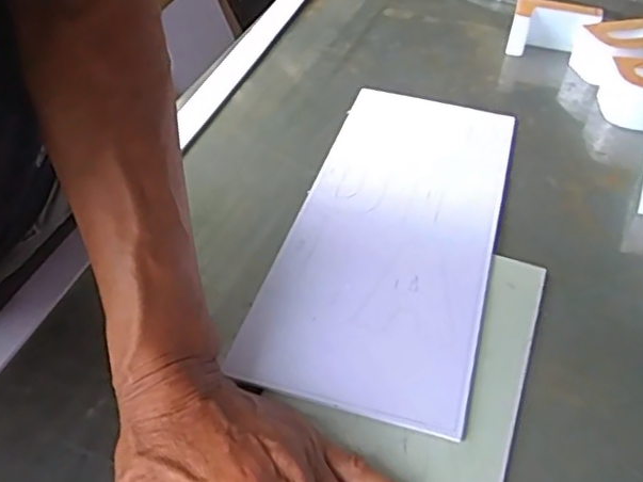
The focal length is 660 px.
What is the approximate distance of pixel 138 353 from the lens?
12.66 inches

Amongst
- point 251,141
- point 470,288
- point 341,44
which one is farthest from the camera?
point 341,44

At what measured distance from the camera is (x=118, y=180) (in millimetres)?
321

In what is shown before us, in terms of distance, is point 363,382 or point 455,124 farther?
point 455,124

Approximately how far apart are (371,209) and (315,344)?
5.18 inches

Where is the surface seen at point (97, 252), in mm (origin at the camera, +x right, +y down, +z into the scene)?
(-112, 6, 330)

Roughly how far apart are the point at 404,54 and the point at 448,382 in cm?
40.2

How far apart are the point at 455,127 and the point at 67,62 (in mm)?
359

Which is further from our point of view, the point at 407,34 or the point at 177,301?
the point at 407,34

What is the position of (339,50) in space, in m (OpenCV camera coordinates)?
(0.018, -0.193, 0.670)

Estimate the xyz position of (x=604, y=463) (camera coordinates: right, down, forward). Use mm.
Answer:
(153, 121, 360)

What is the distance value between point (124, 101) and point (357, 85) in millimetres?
340

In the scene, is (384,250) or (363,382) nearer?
(363,382)

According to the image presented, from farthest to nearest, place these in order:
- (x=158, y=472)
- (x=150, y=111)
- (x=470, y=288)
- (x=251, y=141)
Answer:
(x=251, y=141) → (x=470, y=288) → (x=150, y=111) → (x=158, y=472)

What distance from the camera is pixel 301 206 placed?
494mm

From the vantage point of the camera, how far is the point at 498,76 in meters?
0.667

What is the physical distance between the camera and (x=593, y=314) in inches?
17.34

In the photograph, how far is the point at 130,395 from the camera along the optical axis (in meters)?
0.321

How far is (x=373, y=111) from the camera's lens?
1.941ft

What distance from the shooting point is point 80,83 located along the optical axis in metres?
0.313

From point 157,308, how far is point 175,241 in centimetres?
3.5

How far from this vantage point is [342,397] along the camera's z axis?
37.3cm

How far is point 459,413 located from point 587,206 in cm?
23.9
